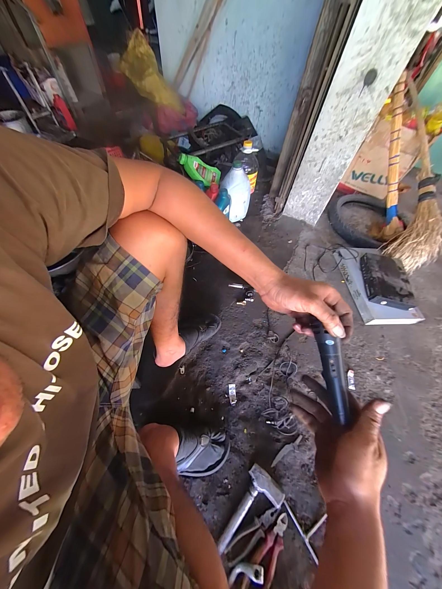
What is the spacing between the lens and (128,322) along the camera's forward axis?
370 millimetres

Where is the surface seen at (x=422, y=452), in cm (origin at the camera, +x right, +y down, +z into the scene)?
(67.9, 53.3, 65.5)

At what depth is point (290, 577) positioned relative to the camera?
486 millimetres

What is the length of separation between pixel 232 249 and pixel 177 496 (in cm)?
43.9

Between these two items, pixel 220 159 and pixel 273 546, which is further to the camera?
pixel 220 159

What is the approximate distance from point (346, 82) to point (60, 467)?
1.31 meters

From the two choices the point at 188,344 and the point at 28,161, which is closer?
the point at 28,161

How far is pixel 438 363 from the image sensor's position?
2.709 feet

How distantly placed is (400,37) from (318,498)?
145.9cm

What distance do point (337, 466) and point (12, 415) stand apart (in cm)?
32.6

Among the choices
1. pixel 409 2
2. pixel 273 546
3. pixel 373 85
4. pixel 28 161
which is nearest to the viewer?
pixel 28 161

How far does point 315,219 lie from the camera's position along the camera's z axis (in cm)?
116.4

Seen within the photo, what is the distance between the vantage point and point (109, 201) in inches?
10.02

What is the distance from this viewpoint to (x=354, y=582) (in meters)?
0.19

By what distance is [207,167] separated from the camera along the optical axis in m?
1.04

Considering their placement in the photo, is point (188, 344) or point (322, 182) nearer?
point (188, 344)

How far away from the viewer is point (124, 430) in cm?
36.8

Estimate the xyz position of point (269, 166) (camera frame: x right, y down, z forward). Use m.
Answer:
(0.382, -1.005, 1.524)

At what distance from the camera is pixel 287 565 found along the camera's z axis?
19.74 inches

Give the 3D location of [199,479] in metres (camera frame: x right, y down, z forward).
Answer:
(-0.062, 0.548, 0.574)

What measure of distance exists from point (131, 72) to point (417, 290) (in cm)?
213.3

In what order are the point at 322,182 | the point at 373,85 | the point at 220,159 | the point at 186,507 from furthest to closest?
the point at 220,159, the point at 322,182, the point at 373,85, the point at 186,507

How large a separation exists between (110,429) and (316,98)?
1346 mm
